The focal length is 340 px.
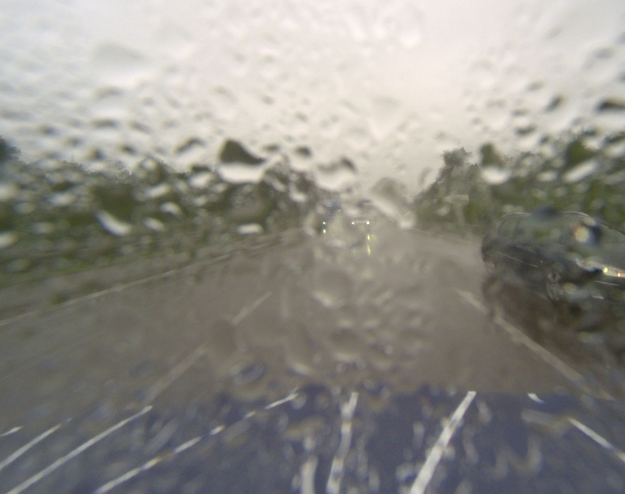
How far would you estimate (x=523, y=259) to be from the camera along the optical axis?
638 cm

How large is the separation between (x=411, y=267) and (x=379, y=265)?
1302 mm

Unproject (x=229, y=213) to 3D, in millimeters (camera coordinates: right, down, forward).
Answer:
(-10975, -4777, 49562)

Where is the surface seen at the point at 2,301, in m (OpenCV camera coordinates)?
(-6.92, 1.17, 9.01)

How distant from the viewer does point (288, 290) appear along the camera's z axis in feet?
26.4

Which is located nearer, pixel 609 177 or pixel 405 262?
pixel 405 262

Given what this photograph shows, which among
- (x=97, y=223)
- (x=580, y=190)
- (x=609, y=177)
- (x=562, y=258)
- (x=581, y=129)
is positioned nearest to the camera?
(x=562, y=258)

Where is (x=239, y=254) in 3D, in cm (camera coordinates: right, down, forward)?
(-316, 30, 1654)

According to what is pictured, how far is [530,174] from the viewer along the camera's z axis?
51.8 m

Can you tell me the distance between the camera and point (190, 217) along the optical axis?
3733 centimetres

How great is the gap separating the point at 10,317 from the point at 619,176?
160 feet

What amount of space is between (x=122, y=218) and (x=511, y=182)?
61647mm

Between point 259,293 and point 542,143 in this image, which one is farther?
point 542,143

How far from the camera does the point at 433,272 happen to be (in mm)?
9232

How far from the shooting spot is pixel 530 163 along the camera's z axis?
6206cm

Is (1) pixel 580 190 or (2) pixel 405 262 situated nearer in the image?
(2) pixel 405 262

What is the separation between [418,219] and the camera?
3815cm

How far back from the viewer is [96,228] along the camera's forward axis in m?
20.7

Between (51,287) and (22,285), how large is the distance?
1.00m

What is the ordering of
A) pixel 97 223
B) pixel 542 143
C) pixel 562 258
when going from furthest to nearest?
pixel 542 143
pixel 97 223
pixel 562 258

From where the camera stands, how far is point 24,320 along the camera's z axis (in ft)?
23.1

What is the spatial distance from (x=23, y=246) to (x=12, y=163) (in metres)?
91.5

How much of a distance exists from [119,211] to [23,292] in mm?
12133
